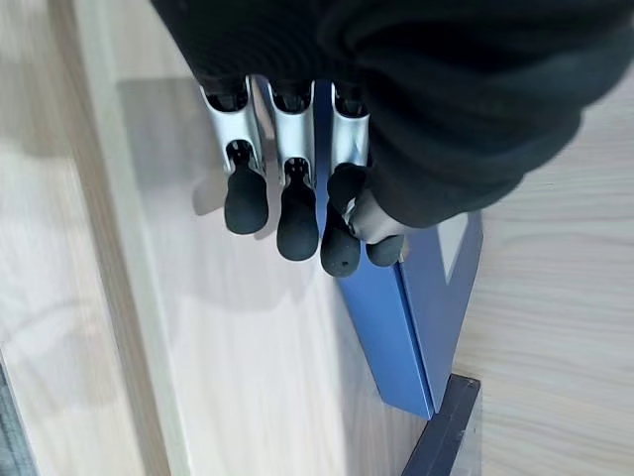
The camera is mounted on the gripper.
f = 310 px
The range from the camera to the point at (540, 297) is 0.34 metres.
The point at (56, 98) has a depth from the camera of 0.10 metres.
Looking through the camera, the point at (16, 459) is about 0.10 metres away.
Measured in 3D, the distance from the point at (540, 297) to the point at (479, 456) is 0.23 metres.
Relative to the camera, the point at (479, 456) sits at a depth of 0.40 metres.
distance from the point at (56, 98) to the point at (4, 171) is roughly 0.03 metres
